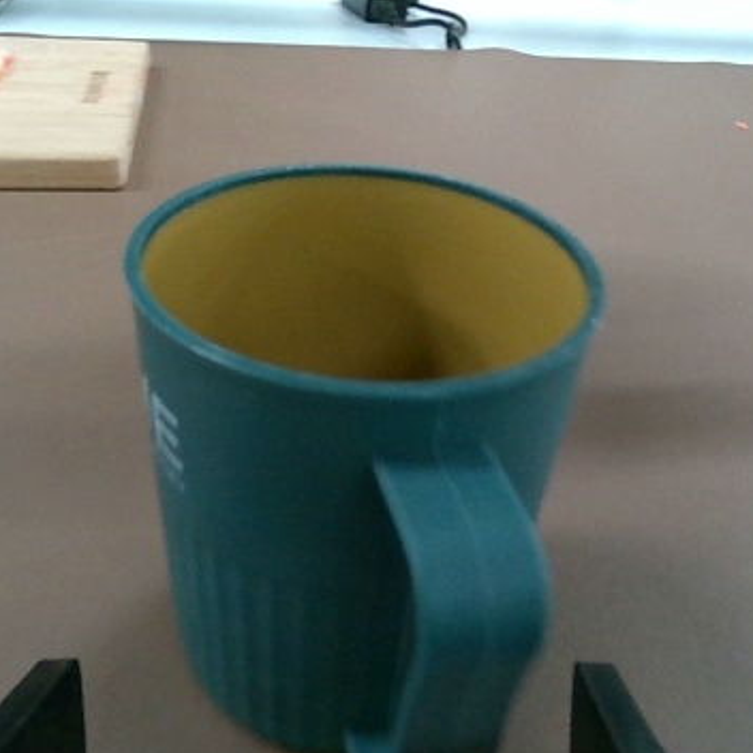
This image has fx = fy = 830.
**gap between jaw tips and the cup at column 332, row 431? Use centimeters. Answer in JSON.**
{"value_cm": 7.3}

